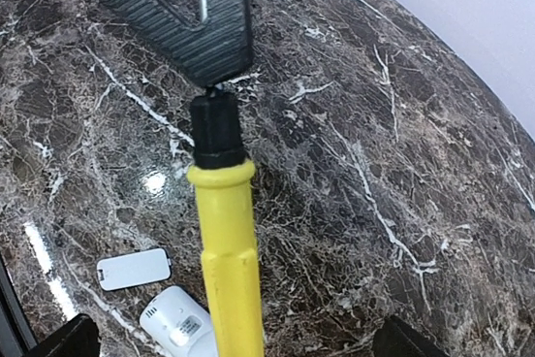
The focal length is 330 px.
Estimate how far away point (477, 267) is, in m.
0.296
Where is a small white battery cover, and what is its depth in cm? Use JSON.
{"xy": [137, 269], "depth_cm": 26.3}
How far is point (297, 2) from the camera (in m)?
0.464
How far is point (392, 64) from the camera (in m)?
0.424
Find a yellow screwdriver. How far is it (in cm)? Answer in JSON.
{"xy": [221, 174], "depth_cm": 8.5}
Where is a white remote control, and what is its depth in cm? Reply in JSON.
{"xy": [173, 319], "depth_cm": 23.2}
